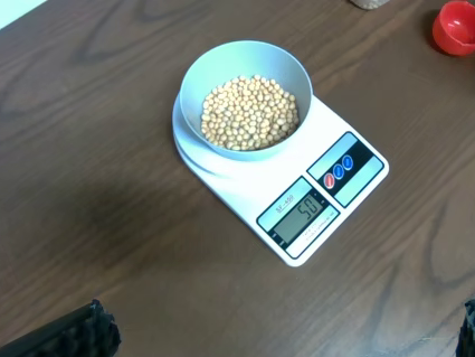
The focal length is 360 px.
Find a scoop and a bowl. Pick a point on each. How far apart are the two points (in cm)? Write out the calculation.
Scoop: pixel (462, 31), depth: about 45.2 cm
Bowl: pixel (244, 57), depth: about 35.6 cm
Offset across the image: about 27.1 cm
Depth offset = 45.2 - 35.6 = 9.6 cm
Distance = sqrt(offset across the image^2 + depth offset^2) = sqrt(27.1^2 + 9.6^2) = 28.8 cm
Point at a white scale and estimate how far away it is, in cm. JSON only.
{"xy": [293, 194], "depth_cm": 36.5}
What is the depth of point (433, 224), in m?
0.382
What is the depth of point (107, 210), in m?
0.372
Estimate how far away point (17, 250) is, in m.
0.355
